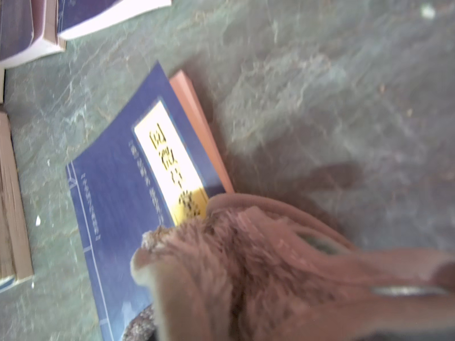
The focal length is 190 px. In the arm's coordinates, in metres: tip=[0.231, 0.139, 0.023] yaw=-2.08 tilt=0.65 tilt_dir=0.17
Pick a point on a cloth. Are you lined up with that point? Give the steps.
Cloth: at (250, 266)
Spot straight below the gripper: (239, 261)
Offset right in the image ≈ 0.019 m
Offset up in the image ≈ 0.017 m (measured in the arm's xy plane; from this camera angle, the point appears below the landing spot)
Image right, in the arm's axes = (cos(yaw), sin(yaw)) = (cos(-2.08), sin(-2.08)) = (-0.487, -0.873)
Image up, in the arm's axes = (-sin(yaw), cos(yaw)) = (0.873, -0.487)
Move = offset right · image right + offset up · image up = 0.019 · (-0.487, -0.873) + 0.017 · (0.873, -0.487) = (0.006, -0.025) m
Goal = tip + move = (0.231, 0.139) + (0.006, -0.025) = (0.237, 0.114) m
Distance to move = √(0.006² + (-0.025)²) = 0.026 m
Lined up (within 0.02 m)? 0.026 ≥ 0.02, so no
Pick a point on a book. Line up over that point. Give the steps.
Book: at (120, 189)
Spot straight below the gripper: (239, 261)
Offset right in the image ≈ -0.088 m
Offset up in the image ≈ 0.037 m
Image right, in the arm's axes = (cos(yaw), sin(yaw)) = (cos(-2.08), sin(-2.08)) = (-0.487, -0.873)
Image up, in the arm's axes = (-sin(yaw), cos(yaw)) = (0.873, -0.487)
Move = offset right · image right + offset up · image up = -0.088 · (-0.487, -0.873) + 0.037 · (0.873, -0.487) = (0.075, 0.059) m
Goal = tip + move = (0.231, 0.139) + (0.075, 0.059) = (0.306, 0.198) m
Distance to move = √(0.075² + 0.059²) = 0.095 m
Lined up before moving (within 0.02 m)? 0.095 ≥ 0.02, so no
